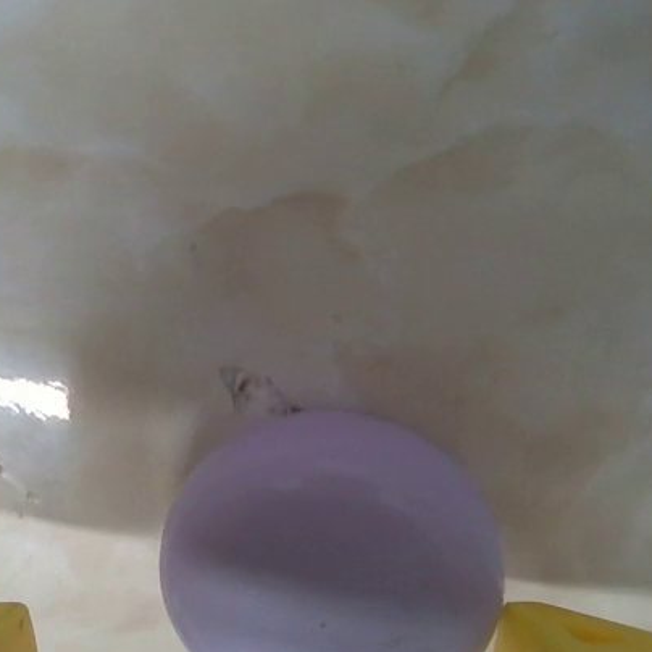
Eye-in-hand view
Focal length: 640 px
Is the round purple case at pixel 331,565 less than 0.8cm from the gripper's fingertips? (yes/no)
no
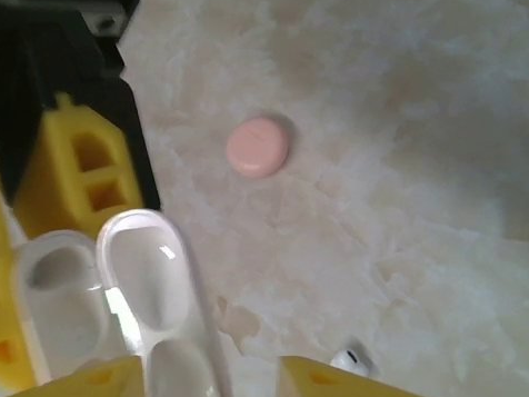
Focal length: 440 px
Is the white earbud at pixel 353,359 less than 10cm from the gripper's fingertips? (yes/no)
no
